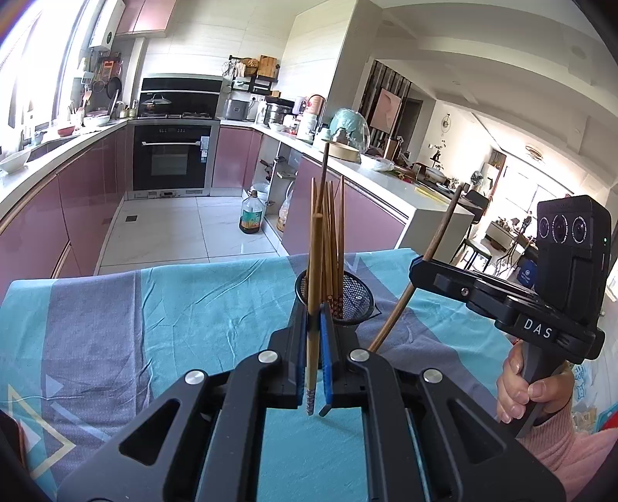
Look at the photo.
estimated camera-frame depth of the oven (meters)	1.79
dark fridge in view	No
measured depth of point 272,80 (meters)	2.19
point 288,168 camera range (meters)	1.67
